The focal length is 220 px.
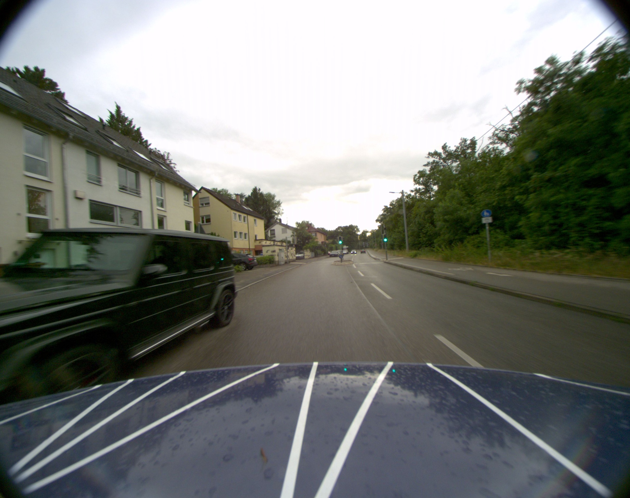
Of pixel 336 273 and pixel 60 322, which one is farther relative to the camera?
pixel 336 273

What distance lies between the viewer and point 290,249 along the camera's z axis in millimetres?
32003

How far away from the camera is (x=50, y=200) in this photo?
35.2 feet

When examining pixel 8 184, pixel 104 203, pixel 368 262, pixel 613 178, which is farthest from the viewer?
pixel 368 262

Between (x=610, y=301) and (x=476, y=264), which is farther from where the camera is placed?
(x=476, y=264)

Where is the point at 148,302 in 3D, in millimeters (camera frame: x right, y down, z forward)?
(-2091, 638, 2752)

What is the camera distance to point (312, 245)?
47029 mm

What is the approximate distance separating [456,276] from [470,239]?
7.83m

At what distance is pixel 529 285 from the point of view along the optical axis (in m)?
7.26

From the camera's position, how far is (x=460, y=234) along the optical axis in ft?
56.9

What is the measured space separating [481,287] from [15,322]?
33.3 feet

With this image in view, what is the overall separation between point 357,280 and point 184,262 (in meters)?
9.22

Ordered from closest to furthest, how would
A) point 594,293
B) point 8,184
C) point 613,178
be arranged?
point 594,293 < point 613,178 < point 8,184

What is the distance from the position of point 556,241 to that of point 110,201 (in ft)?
76.9

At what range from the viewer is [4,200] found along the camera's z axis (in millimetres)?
9183

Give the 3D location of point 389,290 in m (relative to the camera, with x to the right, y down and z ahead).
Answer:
(2.83, 1.51, 8.49)

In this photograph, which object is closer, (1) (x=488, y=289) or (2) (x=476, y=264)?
(1) (x=488, y=289)

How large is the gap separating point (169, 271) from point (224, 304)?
58.4 inches

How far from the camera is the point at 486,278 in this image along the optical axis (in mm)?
9117

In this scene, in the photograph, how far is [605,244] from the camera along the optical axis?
27.0 ft

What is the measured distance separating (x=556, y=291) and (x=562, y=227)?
18.2 ft

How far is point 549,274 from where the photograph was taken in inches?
340

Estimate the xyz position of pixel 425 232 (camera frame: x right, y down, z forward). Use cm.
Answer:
(1455, -247, 2940)
